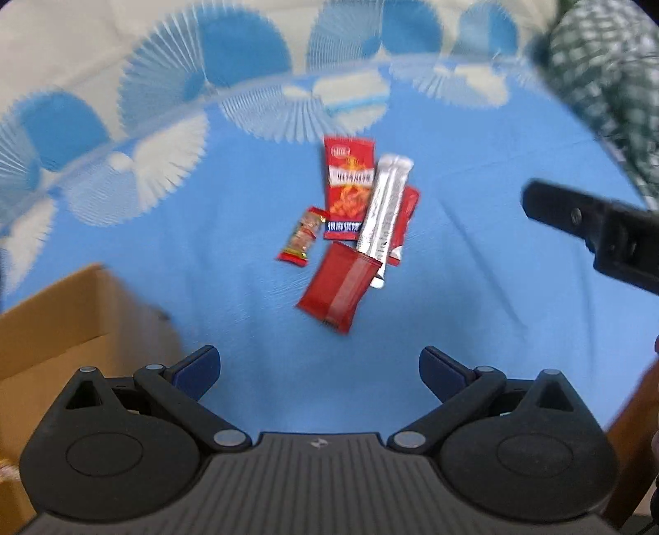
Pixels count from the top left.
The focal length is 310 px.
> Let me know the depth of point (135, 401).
8.0 cm
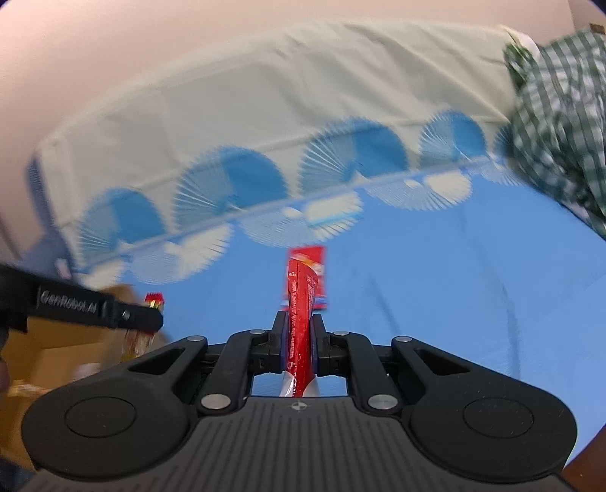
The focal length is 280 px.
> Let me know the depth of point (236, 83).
53.4 cm
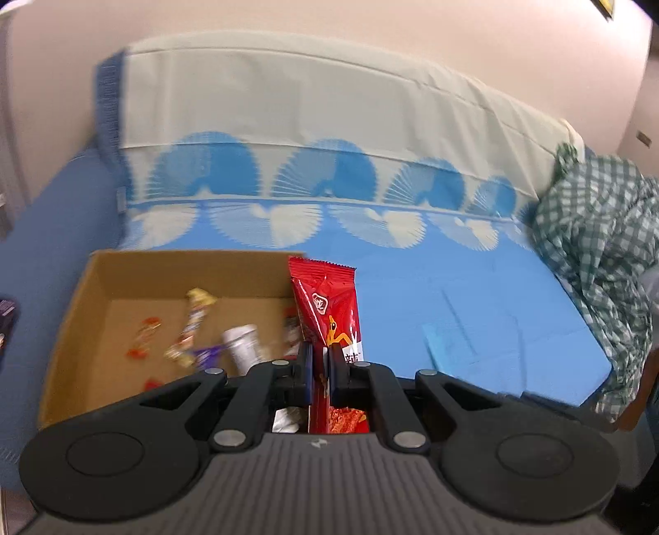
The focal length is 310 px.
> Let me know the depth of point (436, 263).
72.6 cm
